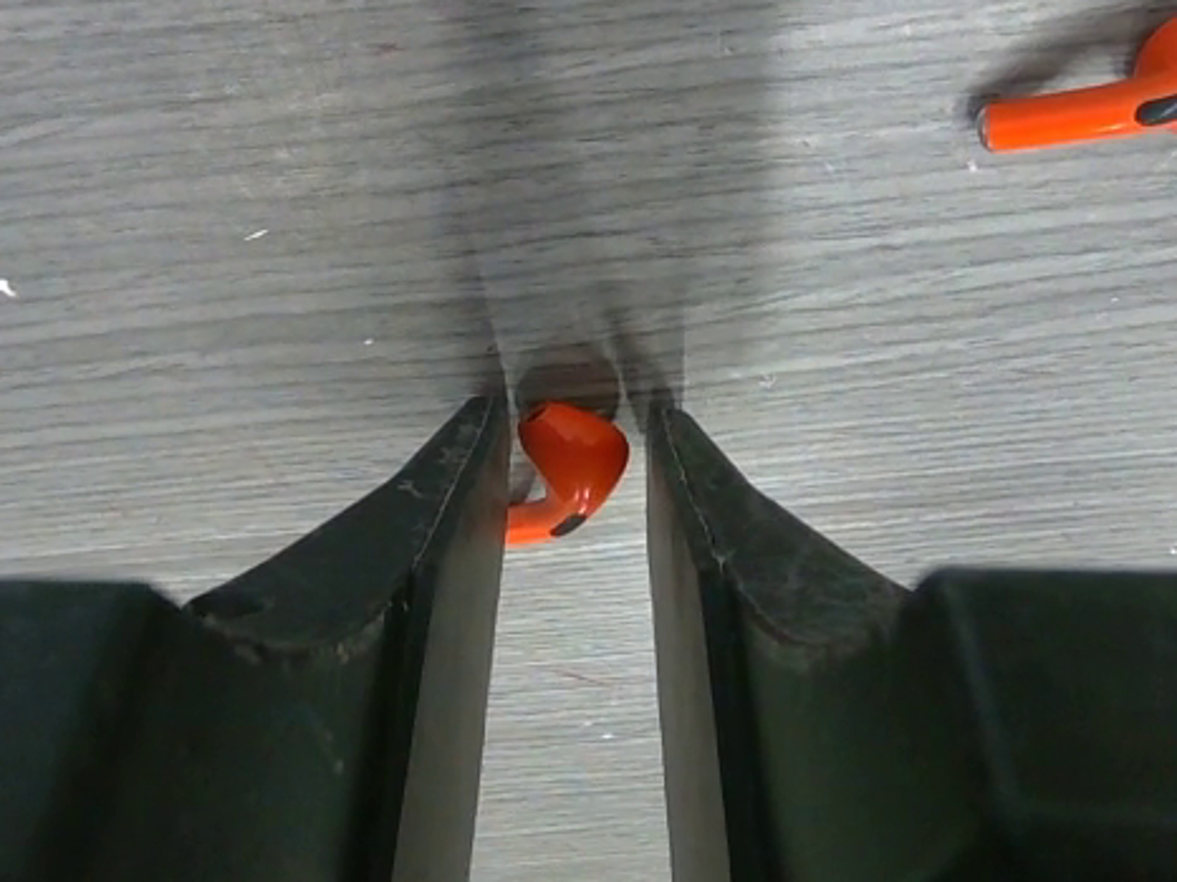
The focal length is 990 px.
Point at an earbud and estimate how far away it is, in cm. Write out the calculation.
Position in the image: (567, 466)
Endpoints: (562, 534), (578, 408)
Size in the image = √((578 - 562)² + (534 - 408)²) = 127 px
Actual size ≈ 1.9 cm
Distance from the camera = focal length · actual size / size in the image = 990 · 1.9 / 127 = 14.8 cm
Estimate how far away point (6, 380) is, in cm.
14.3
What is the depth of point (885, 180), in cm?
12.7
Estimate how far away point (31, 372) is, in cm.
14.2
